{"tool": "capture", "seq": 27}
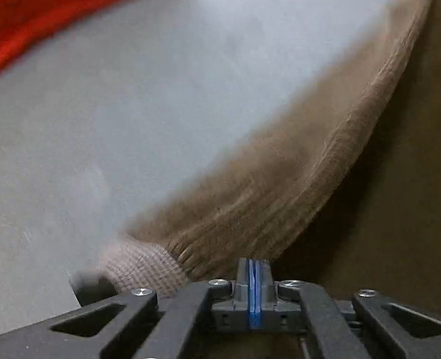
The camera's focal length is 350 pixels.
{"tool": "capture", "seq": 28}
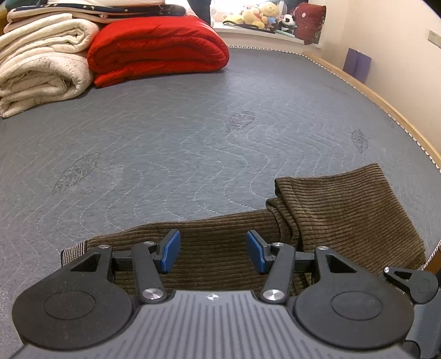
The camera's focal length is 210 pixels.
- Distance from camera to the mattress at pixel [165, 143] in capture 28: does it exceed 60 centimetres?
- no
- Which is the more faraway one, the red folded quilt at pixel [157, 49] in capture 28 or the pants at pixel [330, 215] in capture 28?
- the red folded quilt
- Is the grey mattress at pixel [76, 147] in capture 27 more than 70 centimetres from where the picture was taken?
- no
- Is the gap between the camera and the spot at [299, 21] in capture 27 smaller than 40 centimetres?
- no
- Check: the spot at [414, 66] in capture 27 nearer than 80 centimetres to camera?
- yes
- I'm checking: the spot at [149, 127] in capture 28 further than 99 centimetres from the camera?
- no
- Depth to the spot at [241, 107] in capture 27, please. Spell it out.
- forty-three centimetres
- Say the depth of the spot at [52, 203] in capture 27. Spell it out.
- thirty-nine centimetres
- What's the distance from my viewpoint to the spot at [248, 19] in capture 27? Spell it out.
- fifty-nine centimetres
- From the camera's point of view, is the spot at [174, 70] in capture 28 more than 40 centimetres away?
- yes
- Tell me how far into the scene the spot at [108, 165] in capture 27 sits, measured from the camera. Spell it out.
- forty-one centimetres
